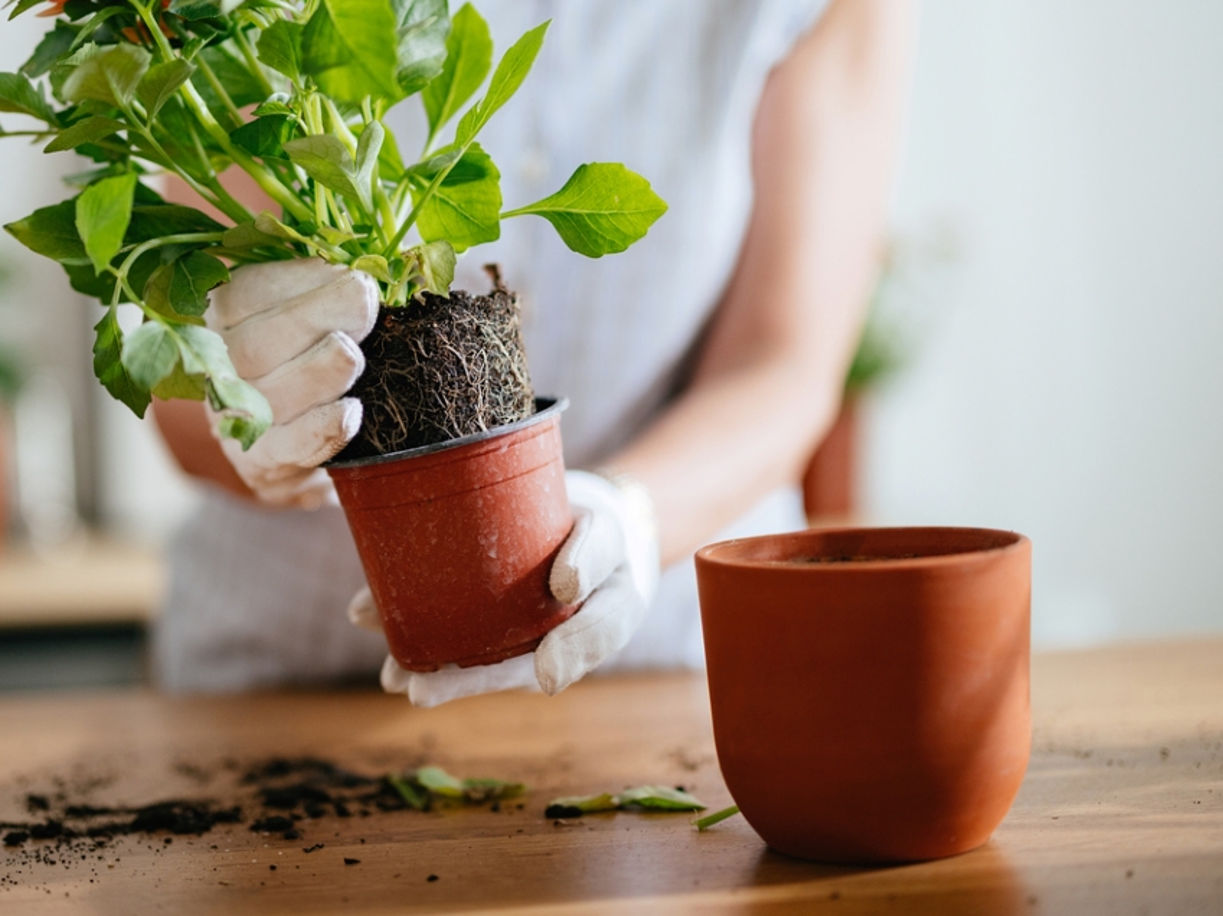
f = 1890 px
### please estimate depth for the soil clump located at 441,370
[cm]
approximately 78.3 cm

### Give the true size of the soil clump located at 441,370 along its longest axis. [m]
approximately 0.097 m

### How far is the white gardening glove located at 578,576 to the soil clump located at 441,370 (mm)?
approximately 106 mm

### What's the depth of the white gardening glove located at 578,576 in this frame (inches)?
approximately 31.6 in

